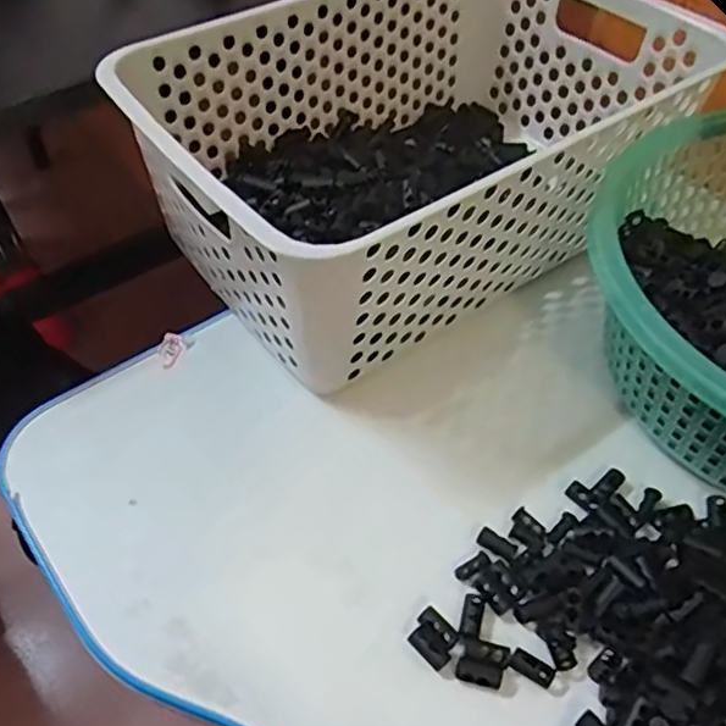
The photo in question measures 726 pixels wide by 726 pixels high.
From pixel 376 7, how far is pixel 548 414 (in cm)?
29.6

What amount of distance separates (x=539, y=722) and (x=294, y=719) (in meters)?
0.097

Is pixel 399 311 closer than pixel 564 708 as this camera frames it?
No

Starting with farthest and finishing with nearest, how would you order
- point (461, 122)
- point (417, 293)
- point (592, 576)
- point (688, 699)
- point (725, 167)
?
point (461, 122) > point (725, 167) > point (417, 293) > point (592, 576) > point (688, 699)

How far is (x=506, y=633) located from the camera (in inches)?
11.76

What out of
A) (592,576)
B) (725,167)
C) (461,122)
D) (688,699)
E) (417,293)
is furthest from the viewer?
(461,122)

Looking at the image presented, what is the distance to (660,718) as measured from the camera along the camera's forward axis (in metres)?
0.267

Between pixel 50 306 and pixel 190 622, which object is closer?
pixel 190 622

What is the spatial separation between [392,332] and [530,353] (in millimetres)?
91

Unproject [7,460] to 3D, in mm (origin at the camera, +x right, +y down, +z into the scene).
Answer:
(-173, 48, 337)

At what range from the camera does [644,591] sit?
0.299 m

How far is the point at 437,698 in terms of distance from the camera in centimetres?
28.3

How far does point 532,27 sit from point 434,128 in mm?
93

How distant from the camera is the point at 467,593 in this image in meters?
0.308

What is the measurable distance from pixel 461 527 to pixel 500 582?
0.030 meters

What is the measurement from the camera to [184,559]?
0.318m

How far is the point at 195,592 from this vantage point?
30.8cm

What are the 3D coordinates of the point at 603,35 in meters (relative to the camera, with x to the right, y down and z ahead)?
(0.177, -0.241, 0.548)

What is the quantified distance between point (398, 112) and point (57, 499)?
0.366 meters

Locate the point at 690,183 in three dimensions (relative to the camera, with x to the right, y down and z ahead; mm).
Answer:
(188, -102, 425)

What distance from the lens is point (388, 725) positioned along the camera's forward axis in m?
0.278

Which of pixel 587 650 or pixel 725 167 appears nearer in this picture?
pixel 587 650

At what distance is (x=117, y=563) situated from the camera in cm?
31.1
